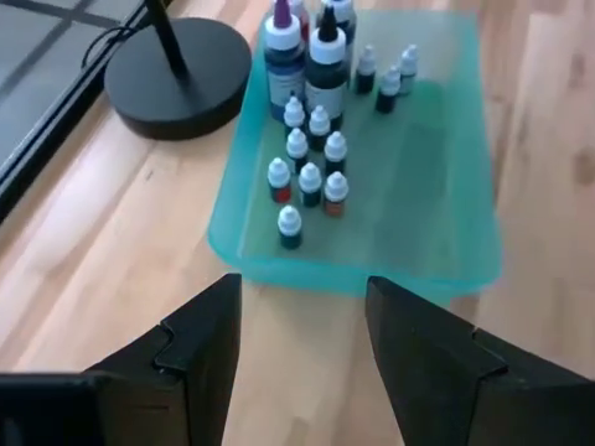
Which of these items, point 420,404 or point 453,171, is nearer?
point 420,404

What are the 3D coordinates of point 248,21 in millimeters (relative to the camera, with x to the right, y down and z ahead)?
(-59, -239, 474)

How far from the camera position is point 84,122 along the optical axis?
1.341ft

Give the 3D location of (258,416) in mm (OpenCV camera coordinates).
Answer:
(-27, 132, 270)

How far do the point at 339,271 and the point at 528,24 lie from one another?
379 mm

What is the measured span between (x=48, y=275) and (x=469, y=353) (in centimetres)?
35.3

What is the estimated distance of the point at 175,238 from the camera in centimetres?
33.9

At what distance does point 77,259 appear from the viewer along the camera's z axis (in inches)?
13.07

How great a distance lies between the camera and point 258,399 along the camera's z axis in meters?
0.276

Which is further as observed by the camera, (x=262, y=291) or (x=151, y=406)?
(x=262, y=291)

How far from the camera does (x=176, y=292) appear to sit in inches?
12.41

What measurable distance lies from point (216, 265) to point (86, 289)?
0.109 m

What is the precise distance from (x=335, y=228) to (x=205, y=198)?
0.119 metres

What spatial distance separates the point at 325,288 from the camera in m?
0.309

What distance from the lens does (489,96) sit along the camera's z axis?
40.2 centimetres

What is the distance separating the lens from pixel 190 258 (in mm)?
330

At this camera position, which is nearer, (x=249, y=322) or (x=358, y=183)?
(x=249, y=322)

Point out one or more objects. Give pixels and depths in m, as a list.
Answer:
- bin (428,174): 0.360 m
